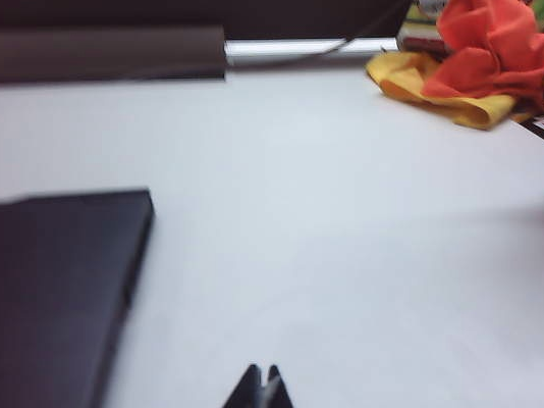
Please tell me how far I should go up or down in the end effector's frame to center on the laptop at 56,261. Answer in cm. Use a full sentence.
The up/down move of the end effector in its own frame that lines it up with the laptop at 56,261 is 12.2 centimetres down.
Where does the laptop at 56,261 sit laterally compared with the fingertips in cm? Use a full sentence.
In the left-right direction, the laptop at 56,261 is displaced from the claw by 15.8 centimetres to the left.
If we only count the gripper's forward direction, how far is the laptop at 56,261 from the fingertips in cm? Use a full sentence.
The forward distance from the fingertips along the gripper's axis to the laptop at 56,261 is 17.1 centimetres.
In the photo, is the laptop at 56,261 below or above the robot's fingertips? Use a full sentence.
In the photo, the laptop at 56,261 is above the robot's fingertips.
